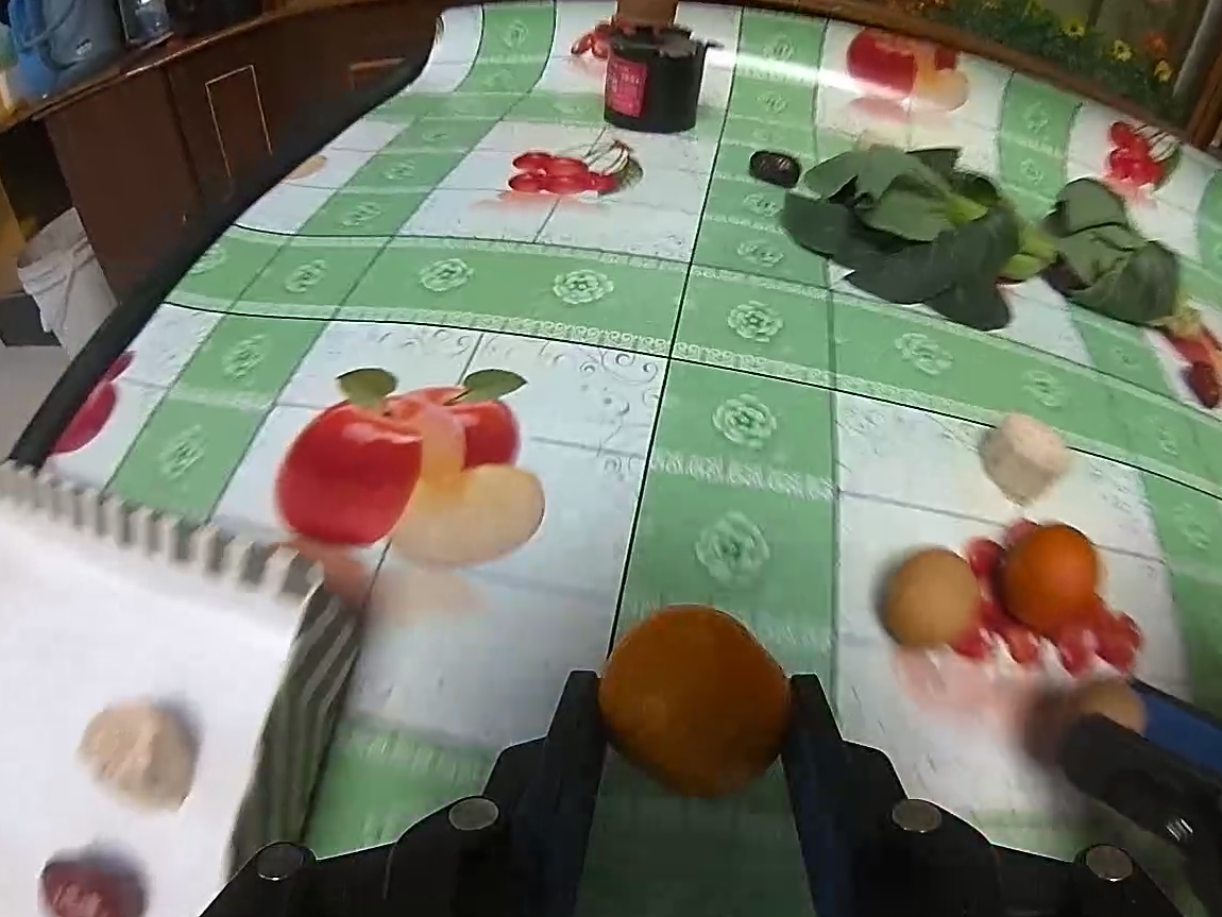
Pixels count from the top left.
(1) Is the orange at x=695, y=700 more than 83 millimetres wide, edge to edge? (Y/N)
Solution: N.
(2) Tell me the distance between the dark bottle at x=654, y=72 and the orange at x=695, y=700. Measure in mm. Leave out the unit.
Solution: 349
